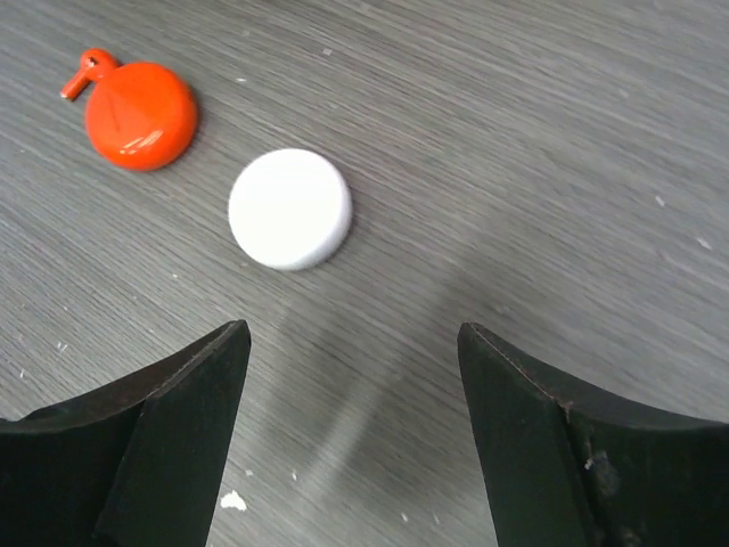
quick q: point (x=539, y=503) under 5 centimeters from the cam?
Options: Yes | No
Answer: No
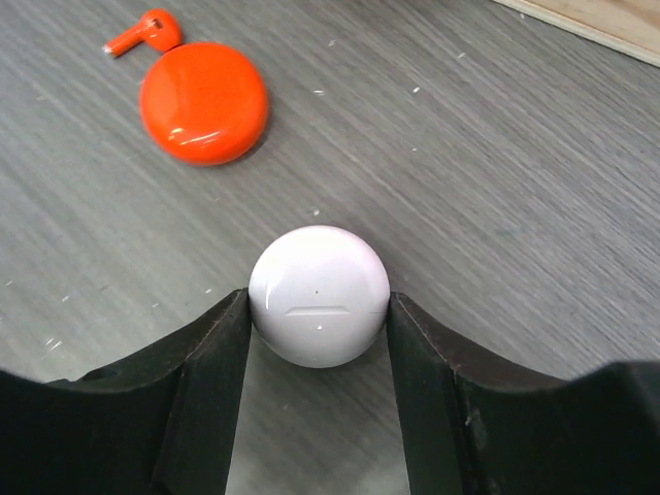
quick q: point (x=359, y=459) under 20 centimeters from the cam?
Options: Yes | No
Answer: Yes
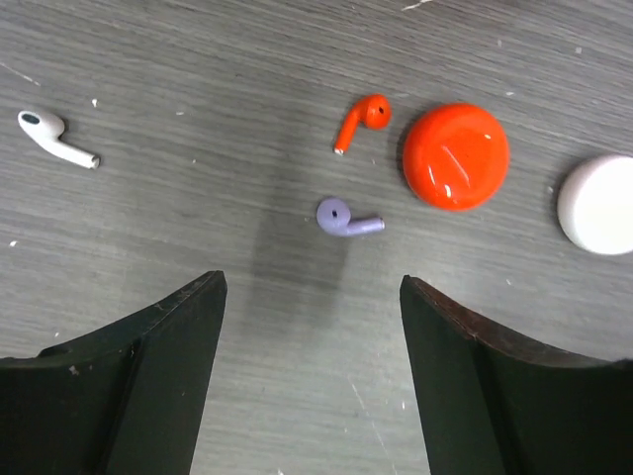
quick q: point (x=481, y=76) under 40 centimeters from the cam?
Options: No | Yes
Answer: Yes
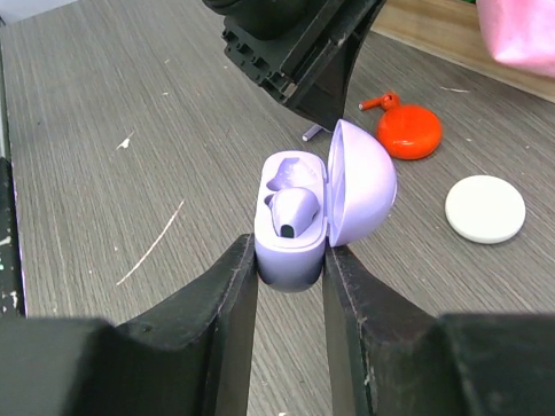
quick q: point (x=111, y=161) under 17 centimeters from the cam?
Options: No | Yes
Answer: No
